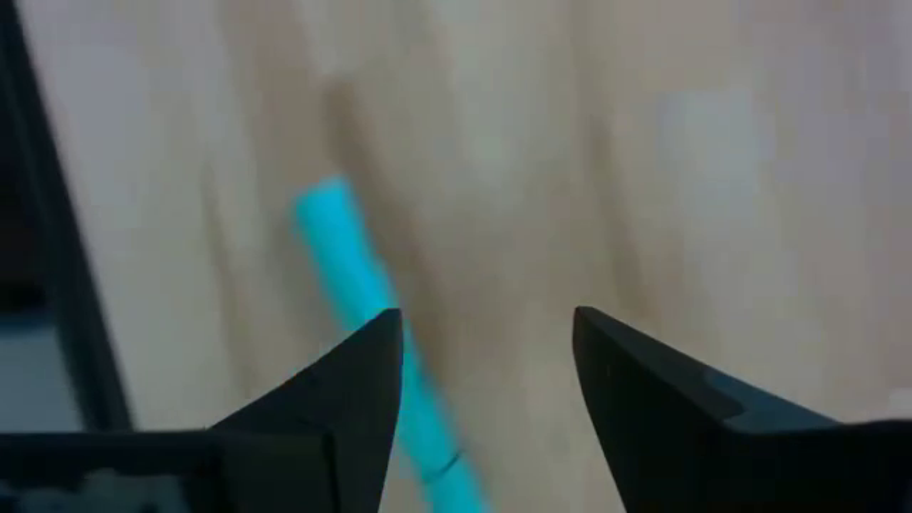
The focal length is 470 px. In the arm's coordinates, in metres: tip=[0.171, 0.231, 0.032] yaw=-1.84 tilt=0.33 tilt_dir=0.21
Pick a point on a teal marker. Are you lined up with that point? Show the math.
Teal marker: at (349, 271)
Spot straight below the gripper: (506, 303)
Gap right in the picture ≈ -0.046 m
Gap up in the picture ≈ 0.010 m
Picture right, in the arm's axes = (cos(yaw), sin(yaw)) = (cos(-1.84), sin(-1.84)) = (-0.266, -0.964)
Picture up, in the arm's axes = (-sin(yaw), cos(yaw)) = (0.964, -0.266)
Move = gap right × picture right + gap up × picture up = -0.046 × (-0.266, -0.964) + 0.010 × (0.964, -0.266) = (0.022, 0.042) m
Target = tip + move = (0.171, 0.231) + (0.022, 0.042) = (0.193, 0.273) m
Length of the move = √(0.022² + 0.042²) = 0.047 m
Lined up (within 0.02 m)? 0.047 ≥ 0.02, so no
